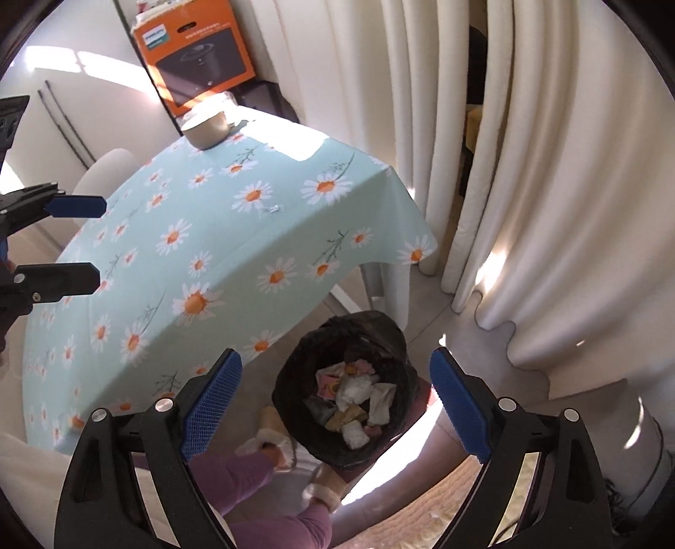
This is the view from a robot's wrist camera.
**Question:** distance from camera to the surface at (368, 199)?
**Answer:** The depth is 31.6 centimeters.

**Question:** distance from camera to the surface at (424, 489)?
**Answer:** The depth is 60.9 centimeters.

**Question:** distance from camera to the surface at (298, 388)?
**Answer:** The depth is 50.8 centimeters.

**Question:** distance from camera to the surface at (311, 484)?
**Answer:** The depth is 64.0 centimeters.

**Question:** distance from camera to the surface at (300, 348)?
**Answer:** The depth is 48.2 centimeters.

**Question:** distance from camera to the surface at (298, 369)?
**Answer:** The depth is 50.6 centimeters.

